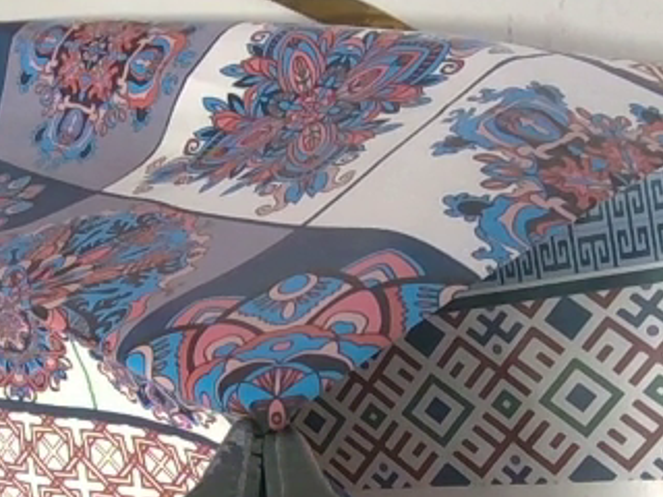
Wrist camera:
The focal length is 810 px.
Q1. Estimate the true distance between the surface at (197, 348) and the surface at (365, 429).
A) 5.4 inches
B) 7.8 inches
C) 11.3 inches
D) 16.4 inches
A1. B

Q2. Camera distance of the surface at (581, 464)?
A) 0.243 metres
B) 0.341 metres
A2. B

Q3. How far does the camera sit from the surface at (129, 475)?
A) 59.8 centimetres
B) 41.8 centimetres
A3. B

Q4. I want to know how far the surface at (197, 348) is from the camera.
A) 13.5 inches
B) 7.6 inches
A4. B

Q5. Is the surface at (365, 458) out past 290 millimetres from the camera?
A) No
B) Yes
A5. B

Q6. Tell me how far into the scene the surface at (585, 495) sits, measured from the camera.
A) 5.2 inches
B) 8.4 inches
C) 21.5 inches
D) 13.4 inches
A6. D

